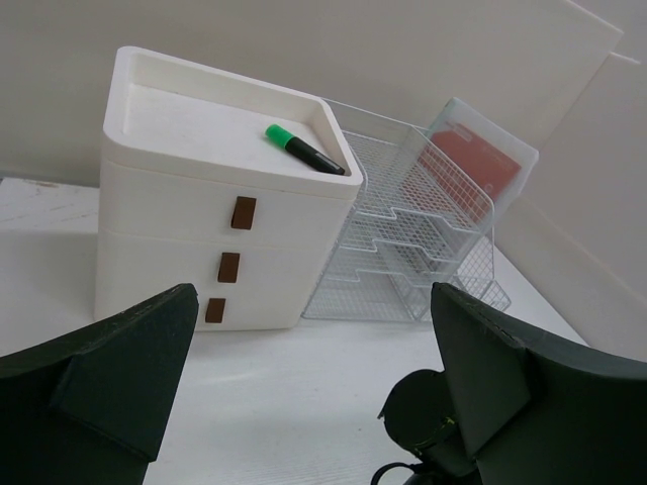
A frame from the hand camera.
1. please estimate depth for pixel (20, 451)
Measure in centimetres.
6.5 cm or so.
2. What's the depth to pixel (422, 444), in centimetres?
Its depth is about 26.0 cm.
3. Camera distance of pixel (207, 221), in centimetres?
Pixel (207, 221) sits about 41.3 cm away.
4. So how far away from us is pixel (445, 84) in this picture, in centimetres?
The camera is 78.5 cm from pixel (445, 84).
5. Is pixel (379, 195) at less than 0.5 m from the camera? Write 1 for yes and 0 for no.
0
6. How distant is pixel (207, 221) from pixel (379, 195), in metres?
Estimated: 0.502 m.
